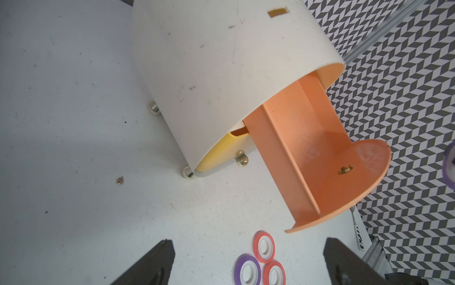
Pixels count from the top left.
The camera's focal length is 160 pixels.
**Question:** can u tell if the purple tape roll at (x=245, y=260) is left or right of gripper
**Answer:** right

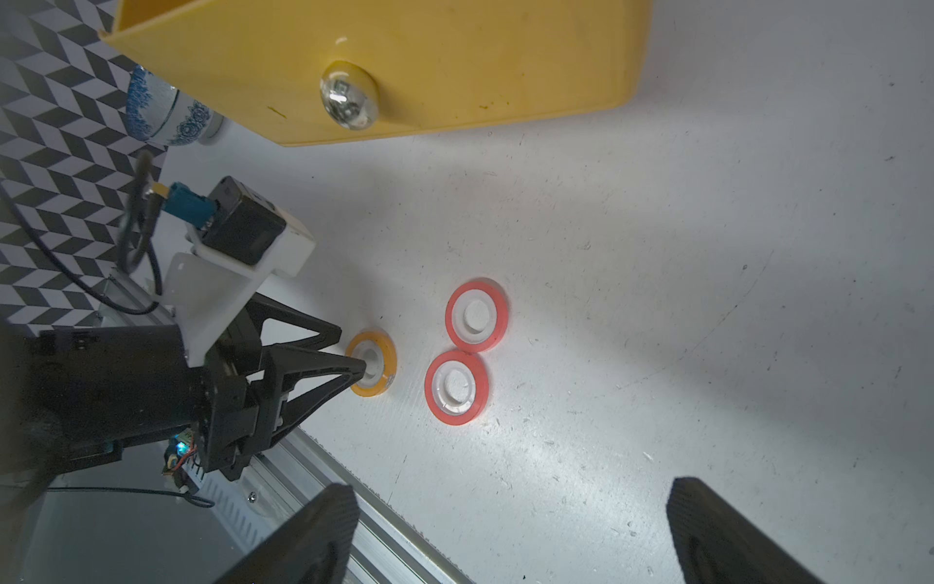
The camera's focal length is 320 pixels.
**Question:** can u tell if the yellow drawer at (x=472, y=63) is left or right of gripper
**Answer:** left

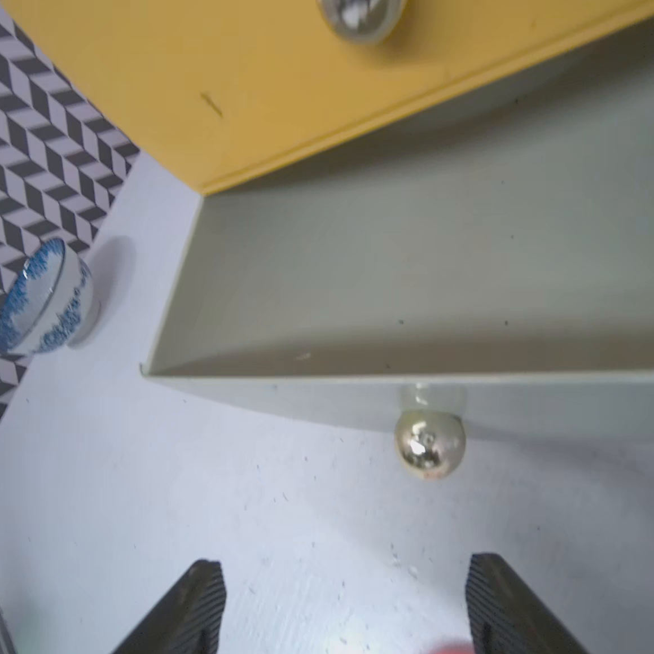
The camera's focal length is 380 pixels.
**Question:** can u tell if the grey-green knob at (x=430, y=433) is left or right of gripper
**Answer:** right

